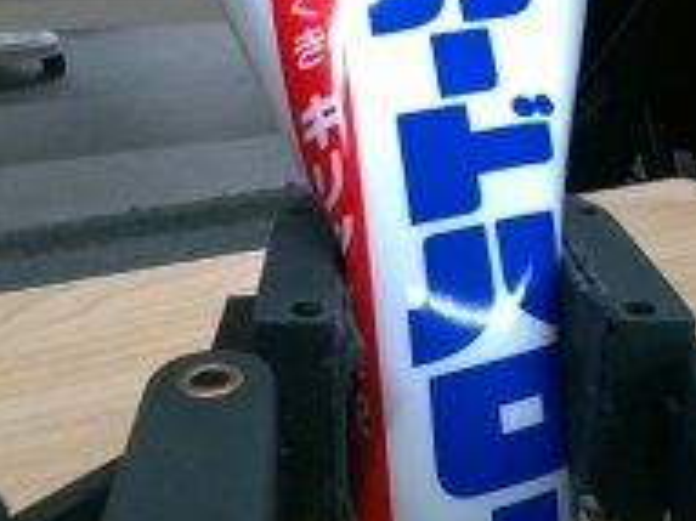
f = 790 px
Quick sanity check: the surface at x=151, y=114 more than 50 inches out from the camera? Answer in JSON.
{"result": true}
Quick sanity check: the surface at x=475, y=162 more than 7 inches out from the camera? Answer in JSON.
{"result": false}
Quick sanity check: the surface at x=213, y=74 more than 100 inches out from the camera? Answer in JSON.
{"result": false}
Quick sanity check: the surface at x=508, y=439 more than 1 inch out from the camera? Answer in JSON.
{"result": true}
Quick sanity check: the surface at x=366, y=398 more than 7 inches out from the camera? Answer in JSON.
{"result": false}
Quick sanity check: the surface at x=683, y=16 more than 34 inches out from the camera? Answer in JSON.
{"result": true}
